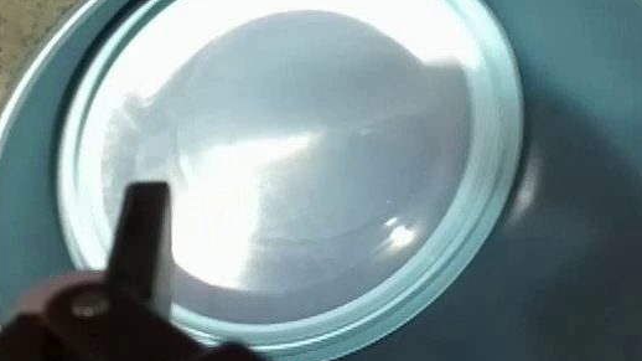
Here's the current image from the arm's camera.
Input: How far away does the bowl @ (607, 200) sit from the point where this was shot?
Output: approx. 16.7in
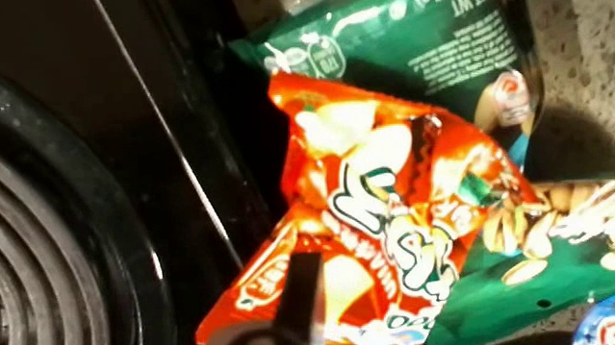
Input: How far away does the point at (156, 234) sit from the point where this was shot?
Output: approx. 11.3in
